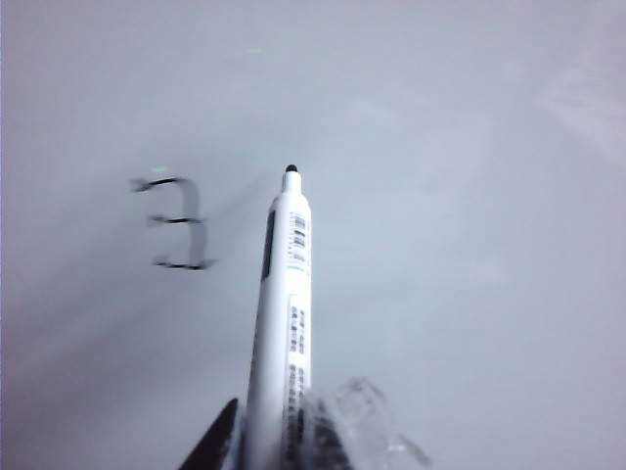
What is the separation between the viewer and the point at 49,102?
0.251m

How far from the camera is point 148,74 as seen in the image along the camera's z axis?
0.235m

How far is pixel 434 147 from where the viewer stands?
0.221 metres

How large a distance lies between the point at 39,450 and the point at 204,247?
0.301 metres

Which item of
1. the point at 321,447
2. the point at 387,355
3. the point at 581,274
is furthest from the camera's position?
the point at 387,355

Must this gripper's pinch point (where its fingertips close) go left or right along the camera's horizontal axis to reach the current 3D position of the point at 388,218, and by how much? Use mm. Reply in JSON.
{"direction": "right", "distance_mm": 47}

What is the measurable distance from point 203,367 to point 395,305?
0.155 metres

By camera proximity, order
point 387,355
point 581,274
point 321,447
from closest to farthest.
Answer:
1. point 321,447
2. point 581,274
3. point 387,355

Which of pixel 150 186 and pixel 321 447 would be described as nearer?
pixel 321 447

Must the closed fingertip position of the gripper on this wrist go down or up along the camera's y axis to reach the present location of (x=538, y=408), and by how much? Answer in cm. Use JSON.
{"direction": "down", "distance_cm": 7.4}

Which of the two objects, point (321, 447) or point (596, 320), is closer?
point (321, 447)

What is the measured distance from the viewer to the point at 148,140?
0.816 feet

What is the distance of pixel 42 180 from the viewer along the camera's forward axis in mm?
277

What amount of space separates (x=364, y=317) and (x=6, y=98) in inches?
9.64

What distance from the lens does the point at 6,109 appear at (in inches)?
10.12

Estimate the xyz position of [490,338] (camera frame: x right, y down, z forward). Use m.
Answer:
(0.102, 0.062, 0.265)

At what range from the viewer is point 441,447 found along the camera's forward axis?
0.320 m

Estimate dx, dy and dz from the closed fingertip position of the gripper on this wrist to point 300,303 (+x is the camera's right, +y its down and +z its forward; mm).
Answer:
(4, -18, 24)

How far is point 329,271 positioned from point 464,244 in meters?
0.078

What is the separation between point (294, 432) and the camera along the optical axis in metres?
0.096

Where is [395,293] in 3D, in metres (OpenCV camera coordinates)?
(0.046, 0.035, 0.263)

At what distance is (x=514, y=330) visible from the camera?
259 mm

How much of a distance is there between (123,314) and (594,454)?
33.6cm

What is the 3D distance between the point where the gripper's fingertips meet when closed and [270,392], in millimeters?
5

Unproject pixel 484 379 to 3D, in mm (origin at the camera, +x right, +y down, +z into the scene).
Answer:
(105, 92, 281)

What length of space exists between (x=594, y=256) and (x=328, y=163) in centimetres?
14.4
